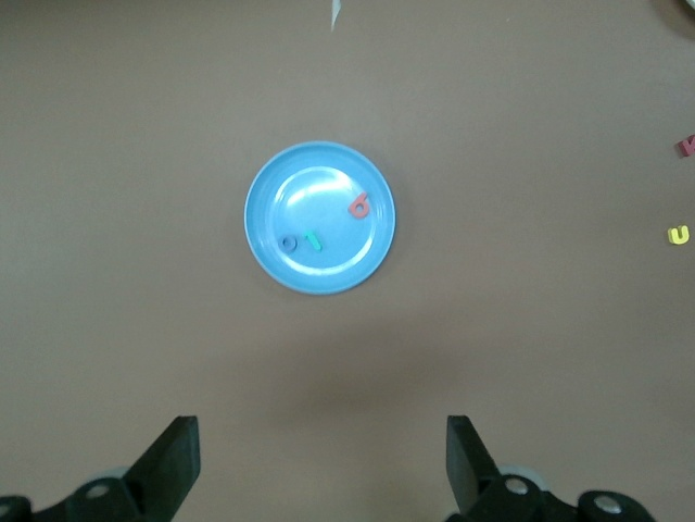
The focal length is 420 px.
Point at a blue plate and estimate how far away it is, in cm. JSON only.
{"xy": [319, 212], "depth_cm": 57.1}
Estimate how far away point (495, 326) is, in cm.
59.5
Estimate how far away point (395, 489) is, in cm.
61.5
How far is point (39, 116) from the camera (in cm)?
55.5
